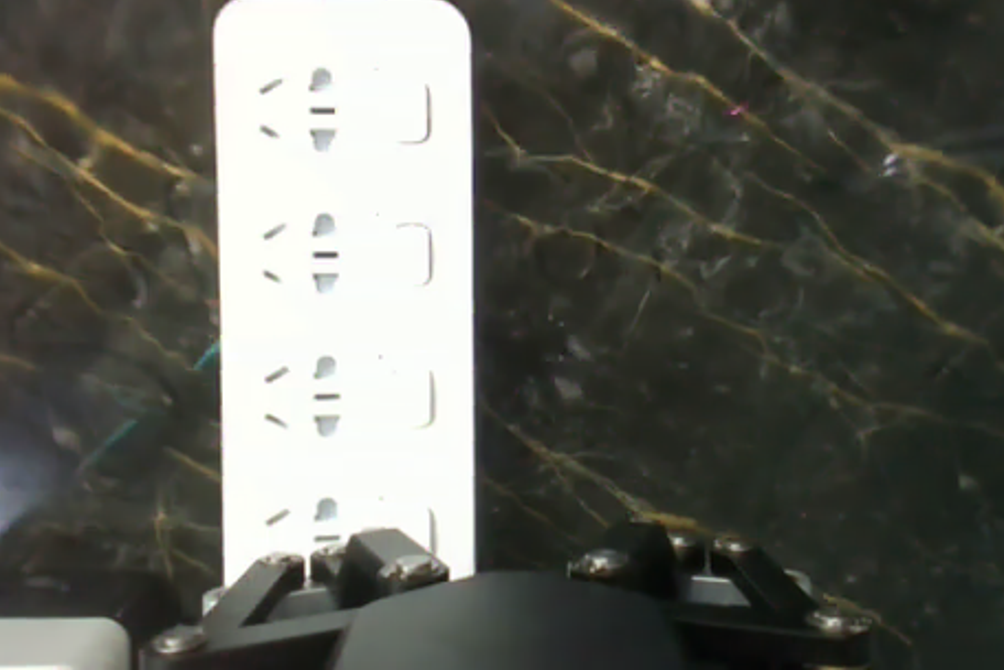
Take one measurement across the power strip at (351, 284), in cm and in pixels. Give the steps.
Physical size ~ 7.3 cm
Edges: (219, 287), (472, 282)
Size in the image = sqrt((472 - 219)**2 + (287 - 282)**2) = 253 px
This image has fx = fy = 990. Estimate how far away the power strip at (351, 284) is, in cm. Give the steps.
Distance from the camera = focal length * physical size / size in the image = 990 * 7.3 / 253 = 28.6 cm
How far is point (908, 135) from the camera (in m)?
0.331
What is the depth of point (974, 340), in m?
0.337
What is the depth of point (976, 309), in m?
0.337
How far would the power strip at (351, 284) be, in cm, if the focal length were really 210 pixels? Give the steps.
Distance from the camera = focal length * physical size / size in the image = 210 * 7.3 / 253 = 6.1 cm
